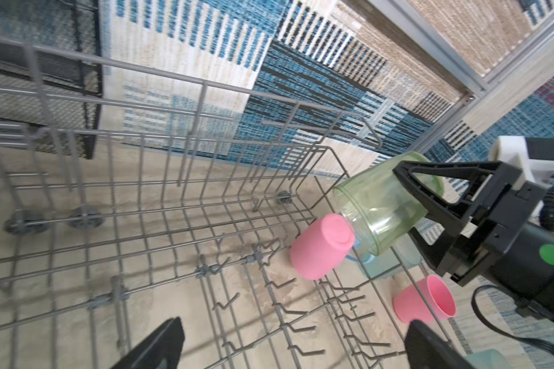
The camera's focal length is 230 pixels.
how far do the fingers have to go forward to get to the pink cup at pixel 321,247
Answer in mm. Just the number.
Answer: 211
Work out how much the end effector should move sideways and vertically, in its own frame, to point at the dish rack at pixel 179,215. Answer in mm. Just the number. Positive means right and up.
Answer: [-190, -112]
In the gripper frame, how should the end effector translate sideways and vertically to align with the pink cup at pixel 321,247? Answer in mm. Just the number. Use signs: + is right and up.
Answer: [+44, -121]
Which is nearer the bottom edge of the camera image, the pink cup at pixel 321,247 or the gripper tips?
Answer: the gripper tips
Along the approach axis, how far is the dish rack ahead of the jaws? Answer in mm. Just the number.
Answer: 282
